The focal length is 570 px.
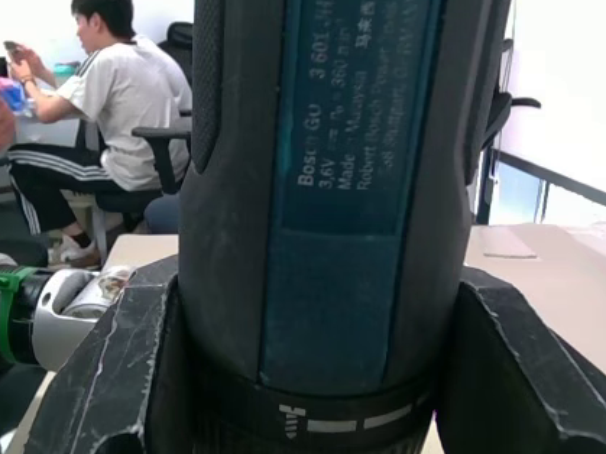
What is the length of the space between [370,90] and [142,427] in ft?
0.14

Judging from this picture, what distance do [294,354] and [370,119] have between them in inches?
1.14

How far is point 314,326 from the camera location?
0.07 m

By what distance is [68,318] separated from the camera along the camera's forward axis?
1.002 ft

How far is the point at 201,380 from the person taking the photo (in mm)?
77

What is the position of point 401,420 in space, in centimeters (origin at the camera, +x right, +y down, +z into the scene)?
(1.3, 2.5, 7.7)

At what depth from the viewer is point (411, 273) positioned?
0.219 feet

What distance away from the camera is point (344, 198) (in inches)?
2.43

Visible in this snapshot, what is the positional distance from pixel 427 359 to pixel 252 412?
0.93 inches

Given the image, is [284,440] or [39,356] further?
[39,356]

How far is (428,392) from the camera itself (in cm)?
8.0

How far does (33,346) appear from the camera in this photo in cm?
31.0

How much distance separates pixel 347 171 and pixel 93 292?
0.29 metres

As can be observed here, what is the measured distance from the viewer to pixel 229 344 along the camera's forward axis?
2.78 inches

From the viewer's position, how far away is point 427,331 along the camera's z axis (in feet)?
0.24

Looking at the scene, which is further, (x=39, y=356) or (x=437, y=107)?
(x=39, y=356)

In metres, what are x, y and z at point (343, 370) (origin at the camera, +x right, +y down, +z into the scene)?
(0.005, 0.017, 0.070)

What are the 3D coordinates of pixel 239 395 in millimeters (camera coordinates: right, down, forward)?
(-8, 21, 73)

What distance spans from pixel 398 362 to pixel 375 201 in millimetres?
22

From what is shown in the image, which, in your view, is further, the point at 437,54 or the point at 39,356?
the point at 39,356
